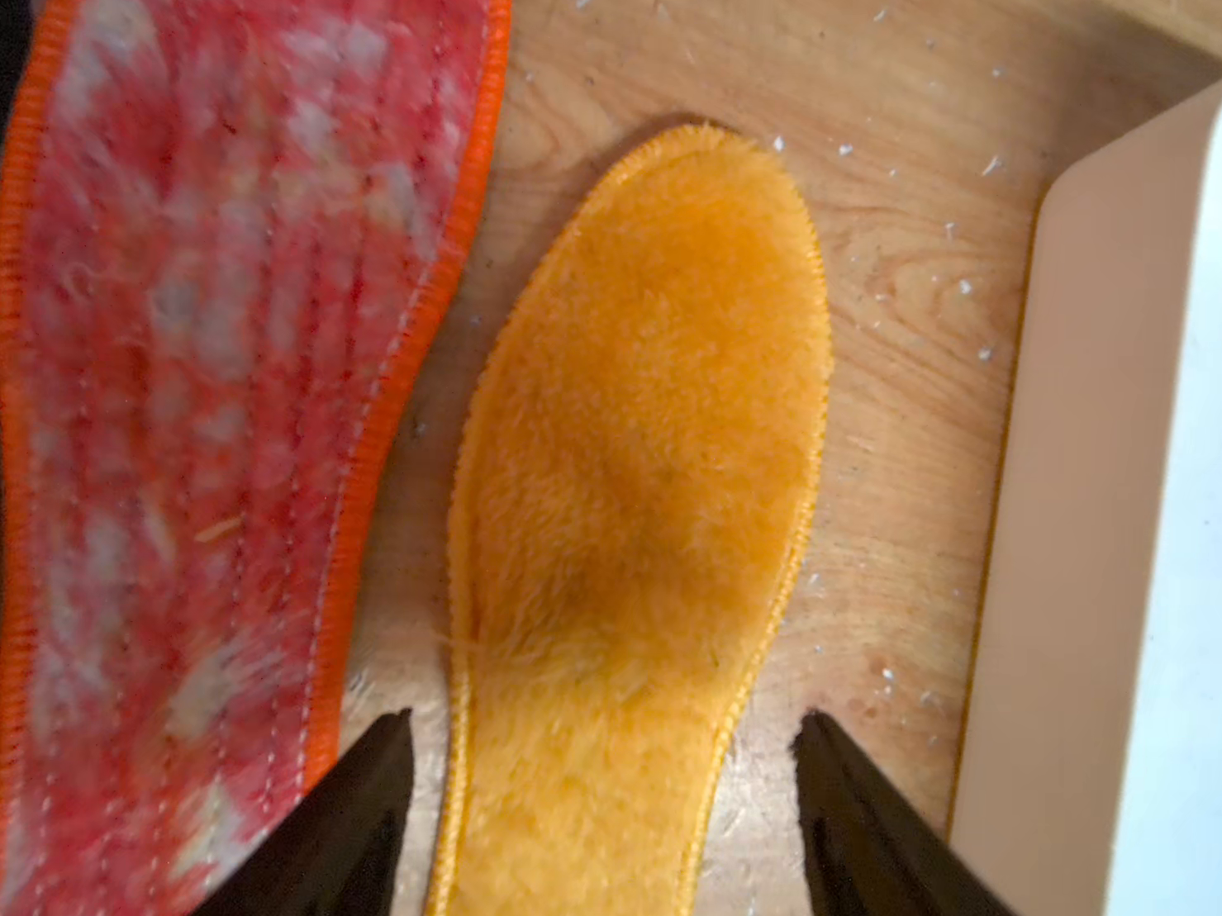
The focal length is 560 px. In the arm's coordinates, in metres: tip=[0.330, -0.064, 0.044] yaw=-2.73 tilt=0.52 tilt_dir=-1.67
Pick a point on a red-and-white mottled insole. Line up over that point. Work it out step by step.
Red-and-white mottled insole: pixel (260, 97)
Spot straight below the gripper: (566, 674)
Offset right in the image ≈ -0.057 m
Offset up in the image ≈ 0.107 m
Image right, in the arm's axes = (cos(yaw), sin(yaw)) = (cos(-2.73), sin(-2.73)) = (-0.916, -0.400)
Image up, in the arm's axes = (-sin(yaw), cos(yaw)) = (0.400, -0.916)
Move = offset right * image right + offset up * image up = -0.057 * (-0.916, -0.400) + 0.107 * (0.400, -0.916) = (0.095, -0.075) m
New position = tip + move = (0.330, -0.064) + (0.095, -0.075) = (0.425, -0.139) m
Distance to move = sqrt(0.095^2 + (-0.075)^2) = 0.121 m
Lined up to begin with (within 0.02 m)? 0.121 >= 0.02, so no
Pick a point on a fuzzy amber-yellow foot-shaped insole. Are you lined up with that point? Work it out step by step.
Fuzzy amber-yellow foot-shaped insole: pixel (646, 421)
Spot straight below the gripper: (566, 674)
Offset right in the image ≈ 0.018 m
Offset up in the image ≈ 0.051 m
Image right, in the arm's axes = (cos(yaw), sin(yaw)) = (cos(-2.73), sin(-2.73)) = (-0.916, -0.400)
Image up, in the arm's axes = (-sin(yaw), cos(yaw)) = (0.400, -0.916)
Move = offset right * image right + offset up * image up = 0.018 * (-0.916, -0.400) + 0.051 * (0.400, -0.916) = (0.004, -0.054) m
New position = tip + move = (0.330, -0.064) + (0.004, -0.054) = (0.334, -0.118) m
Distance to move = sqrt(0.004^2 + (-0.054)^2) = 0.054 m
Lined up (within 0.02 m)? 0.054 >= 0.02, so no
